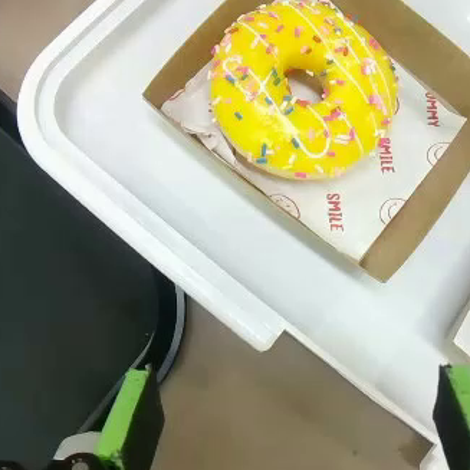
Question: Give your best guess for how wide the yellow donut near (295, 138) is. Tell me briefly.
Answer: I'd say 0.089 m.

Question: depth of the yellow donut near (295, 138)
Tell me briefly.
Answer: I'd estimate 0.231 m.

